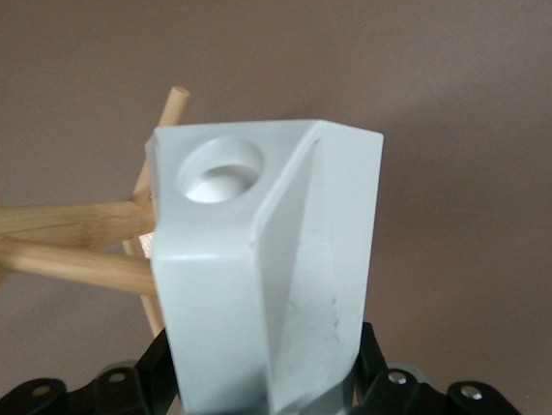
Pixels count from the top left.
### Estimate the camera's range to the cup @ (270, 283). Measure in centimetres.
9.2 cm, roughly.

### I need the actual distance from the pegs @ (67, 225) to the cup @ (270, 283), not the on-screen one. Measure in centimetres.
Close to 10.7 cm.

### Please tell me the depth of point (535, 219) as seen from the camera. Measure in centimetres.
Somewhere near 35.8 cm.

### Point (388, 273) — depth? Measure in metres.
0.368 m, roughly.

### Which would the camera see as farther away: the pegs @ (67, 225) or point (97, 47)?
I'd go with point (97, 47).

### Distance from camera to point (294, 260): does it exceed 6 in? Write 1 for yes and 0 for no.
0

